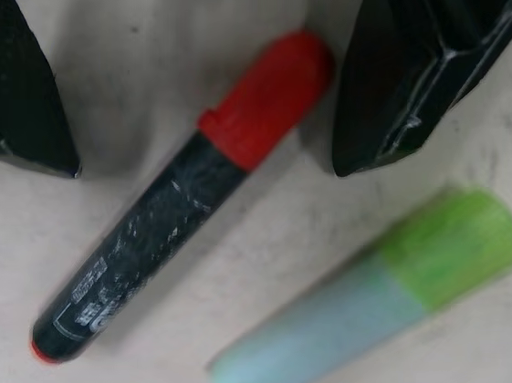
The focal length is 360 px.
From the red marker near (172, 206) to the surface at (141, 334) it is 6.4 centimeters.
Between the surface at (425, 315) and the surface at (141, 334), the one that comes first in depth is the surface at (425, 315).
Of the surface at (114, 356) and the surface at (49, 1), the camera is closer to the surface at (49, 1).
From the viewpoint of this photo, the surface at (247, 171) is 8.8 centimeters away.
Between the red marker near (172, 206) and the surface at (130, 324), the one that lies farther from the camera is the surface at (130, 324).
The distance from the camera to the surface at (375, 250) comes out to 10.6 centimeters.
